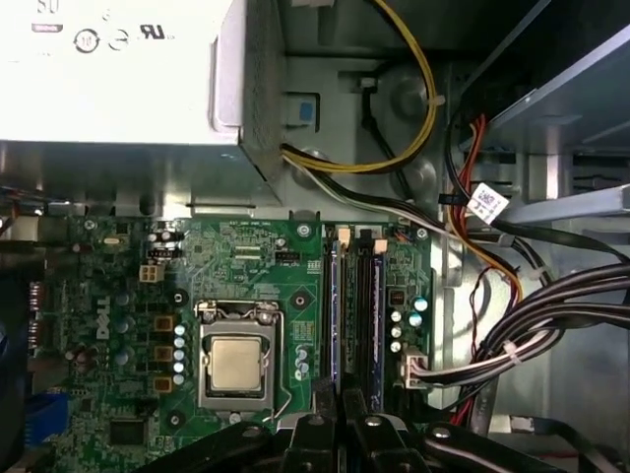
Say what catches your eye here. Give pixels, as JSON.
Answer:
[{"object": "ram", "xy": [333, 305]}]

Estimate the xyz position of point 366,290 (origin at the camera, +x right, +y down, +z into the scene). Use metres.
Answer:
(0.032, 0.029, 0.232)

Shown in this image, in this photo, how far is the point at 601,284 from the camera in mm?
164

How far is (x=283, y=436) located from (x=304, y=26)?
0.204m

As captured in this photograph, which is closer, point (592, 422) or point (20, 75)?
point (20, 75)

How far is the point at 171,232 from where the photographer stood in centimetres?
23.8

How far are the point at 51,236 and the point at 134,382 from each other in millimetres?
100

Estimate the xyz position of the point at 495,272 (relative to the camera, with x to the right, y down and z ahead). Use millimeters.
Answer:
(121, 21, 257)

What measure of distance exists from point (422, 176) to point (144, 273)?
18.2 centimetres

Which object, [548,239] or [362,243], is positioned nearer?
[548,239]

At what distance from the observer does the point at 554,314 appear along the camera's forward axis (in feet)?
0.562

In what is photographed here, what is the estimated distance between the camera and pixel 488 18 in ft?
0.635

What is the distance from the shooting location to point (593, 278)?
0.168 meters

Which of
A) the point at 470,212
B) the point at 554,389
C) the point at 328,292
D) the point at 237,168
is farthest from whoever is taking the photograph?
the point at 554,389

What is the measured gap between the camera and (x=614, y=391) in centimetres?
25.8

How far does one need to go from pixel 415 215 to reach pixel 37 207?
22.5cm

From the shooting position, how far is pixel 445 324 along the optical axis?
25.0 cm

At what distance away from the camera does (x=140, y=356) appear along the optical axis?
0.781 ft
